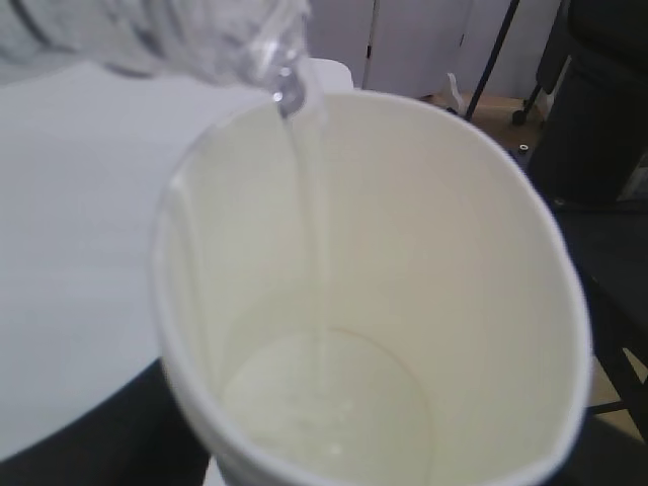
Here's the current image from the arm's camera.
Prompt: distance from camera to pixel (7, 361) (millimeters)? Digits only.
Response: 263

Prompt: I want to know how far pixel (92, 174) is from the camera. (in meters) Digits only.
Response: 0.388

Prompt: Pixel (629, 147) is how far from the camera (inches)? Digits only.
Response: 13.1

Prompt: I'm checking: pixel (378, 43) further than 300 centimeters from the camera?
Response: Nope.

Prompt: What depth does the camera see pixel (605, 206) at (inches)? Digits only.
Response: 14.6

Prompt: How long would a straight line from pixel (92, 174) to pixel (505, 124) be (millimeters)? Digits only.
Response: 2038

